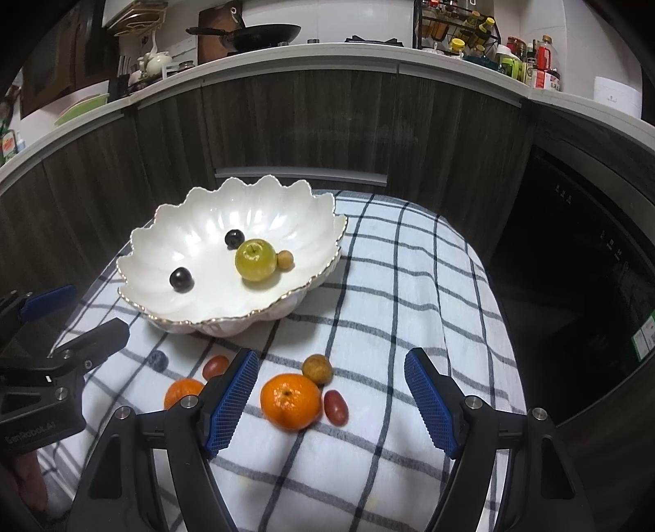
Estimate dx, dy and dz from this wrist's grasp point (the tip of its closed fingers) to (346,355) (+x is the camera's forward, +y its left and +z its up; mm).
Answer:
(99, -14, -32)

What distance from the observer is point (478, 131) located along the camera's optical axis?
515 mm

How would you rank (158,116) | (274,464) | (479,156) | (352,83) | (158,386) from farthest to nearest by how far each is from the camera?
1. (158,116)
2. (479,156)
3. (352,83)
4. (158,386)
5. (274,464)

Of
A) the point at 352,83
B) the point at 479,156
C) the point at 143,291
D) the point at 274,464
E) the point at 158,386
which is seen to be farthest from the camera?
the point at 479,156

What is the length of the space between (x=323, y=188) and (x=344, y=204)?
35.9 cm

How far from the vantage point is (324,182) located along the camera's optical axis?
2.413ft

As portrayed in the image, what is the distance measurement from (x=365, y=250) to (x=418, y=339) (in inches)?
6.02

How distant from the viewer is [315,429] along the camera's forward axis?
0.177 metres

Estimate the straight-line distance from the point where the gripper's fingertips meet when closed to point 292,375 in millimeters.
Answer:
73

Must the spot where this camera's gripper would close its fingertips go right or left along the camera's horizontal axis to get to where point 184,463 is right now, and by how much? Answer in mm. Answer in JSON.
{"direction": "left", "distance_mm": 41}

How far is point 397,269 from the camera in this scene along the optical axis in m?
0.313

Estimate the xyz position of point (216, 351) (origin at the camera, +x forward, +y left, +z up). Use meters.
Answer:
(0.229, 0.115, -0.070)

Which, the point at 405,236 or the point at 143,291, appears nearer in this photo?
the point at 143,291

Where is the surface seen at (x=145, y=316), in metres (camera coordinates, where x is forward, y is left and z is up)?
(0.172, 0.159, -0.029)

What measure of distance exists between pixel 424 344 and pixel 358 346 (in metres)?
0.065

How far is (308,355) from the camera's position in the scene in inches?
9.04

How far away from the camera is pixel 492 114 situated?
0.466m

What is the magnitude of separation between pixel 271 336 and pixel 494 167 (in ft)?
2.430

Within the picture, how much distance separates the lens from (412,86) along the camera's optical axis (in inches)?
18.97

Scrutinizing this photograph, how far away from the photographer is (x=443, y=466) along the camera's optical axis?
141 millimetres

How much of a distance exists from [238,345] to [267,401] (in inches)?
3.35

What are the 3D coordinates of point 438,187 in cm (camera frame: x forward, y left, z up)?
(67.0, -32.1, 28.3)

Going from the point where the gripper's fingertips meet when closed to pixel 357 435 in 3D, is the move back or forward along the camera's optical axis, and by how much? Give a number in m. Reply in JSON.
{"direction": "forward", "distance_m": 0.043}

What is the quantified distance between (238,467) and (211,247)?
293mm

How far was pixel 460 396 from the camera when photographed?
0.076 meters

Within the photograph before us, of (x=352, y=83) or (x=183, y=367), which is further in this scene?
(x=352, y=83)

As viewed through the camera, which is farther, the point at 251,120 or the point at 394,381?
the point at 251,120
